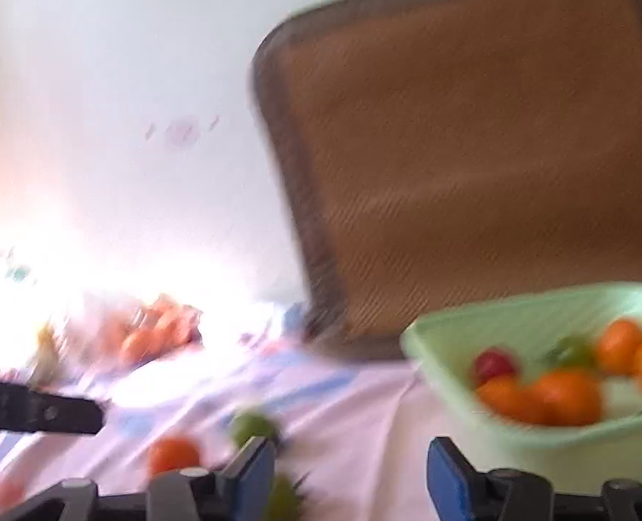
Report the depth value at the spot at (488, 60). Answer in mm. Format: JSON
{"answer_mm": 419}

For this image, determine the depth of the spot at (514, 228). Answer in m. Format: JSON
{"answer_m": 0.440}

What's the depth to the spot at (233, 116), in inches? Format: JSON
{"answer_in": 20.2}

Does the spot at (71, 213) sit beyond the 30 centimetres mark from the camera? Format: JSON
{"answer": true}

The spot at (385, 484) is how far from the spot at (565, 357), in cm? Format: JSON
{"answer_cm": 14.2}

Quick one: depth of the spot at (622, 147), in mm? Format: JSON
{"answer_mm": 396}

